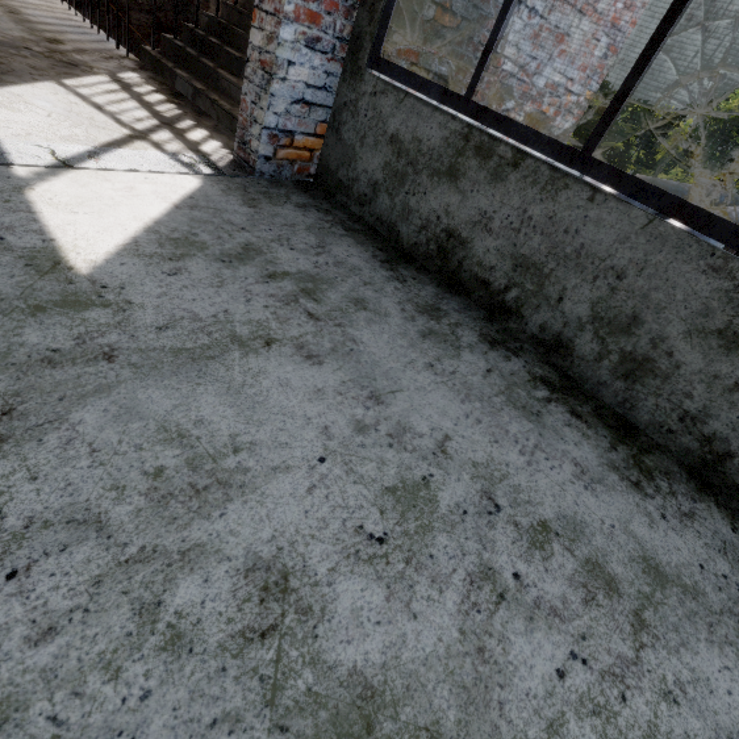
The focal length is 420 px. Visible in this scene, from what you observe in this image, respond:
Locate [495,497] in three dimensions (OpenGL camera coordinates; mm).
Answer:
(409, -418, -1422)

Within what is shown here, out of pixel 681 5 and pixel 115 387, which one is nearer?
pixel 115 387

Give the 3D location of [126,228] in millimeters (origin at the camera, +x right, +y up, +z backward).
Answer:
(-1098, 641, -1831)

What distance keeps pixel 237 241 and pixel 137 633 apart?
1719mm

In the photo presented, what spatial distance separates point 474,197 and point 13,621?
7.95 ft

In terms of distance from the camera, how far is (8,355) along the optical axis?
1.17 m

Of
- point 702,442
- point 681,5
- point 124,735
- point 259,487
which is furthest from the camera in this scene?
point 702,442

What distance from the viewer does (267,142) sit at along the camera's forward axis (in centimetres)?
267

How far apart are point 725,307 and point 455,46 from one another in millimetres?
2792

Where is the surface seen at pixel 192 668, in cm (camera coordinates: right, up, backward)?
(-34, -57, -83)

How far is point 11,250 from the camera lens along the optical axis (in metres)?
1.48

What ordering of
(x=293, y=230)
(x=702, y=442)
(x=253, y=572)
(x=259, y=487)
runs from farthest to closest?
(x=293, y=230)
(x=702, y=442)
(x=259, y=487)
(x=253, y=572)

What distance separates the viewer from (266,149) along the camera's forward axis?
2695 mm

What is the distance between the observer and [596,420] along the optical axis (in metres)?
1.99

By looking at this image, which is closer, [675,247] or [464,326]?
[675,247]

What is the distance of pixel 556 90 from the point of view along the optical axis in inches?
178

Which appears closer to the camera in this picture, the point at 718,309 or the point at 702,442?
the point at 718,309

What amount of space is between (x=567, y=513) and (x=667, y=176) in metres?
23.1

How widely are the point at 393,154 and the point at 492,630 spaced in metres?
2.50

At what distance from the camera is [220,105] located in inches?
130

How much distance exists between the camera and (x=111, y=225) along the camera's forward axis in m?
1.80

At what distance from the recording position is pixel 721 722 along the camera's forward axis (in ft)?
3.73

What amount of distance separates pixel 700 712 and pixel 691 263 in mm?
1521
